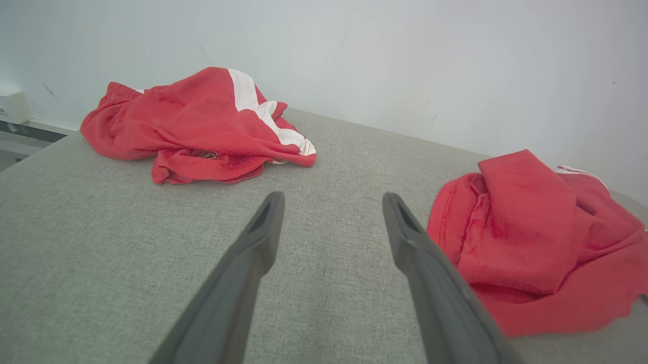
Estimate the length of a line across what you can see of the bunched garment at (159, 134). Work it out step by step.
Real size ≈ 21.1 cm
Endpoints: (91, 145), (281, 115)
Size in the image = √((281 - 91)² + (145 - 115)²) = 192 px
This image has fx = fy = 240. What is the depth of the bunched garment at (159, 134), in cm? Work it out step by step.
Distance from the camera = focal length × real size / size in the image = 240 × 21.1 / 192 = 26.4 cm
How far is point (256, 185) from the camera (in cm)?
24.2
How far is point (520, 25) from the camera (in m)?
0.490
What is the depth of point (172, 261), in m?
0.173
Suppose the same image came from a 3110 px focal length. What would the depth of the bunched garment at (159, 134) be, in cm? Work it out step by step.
Distance from the camera = focal length × real size / size in the image = 3110 × 21.1 / 192 = 341.8 cm
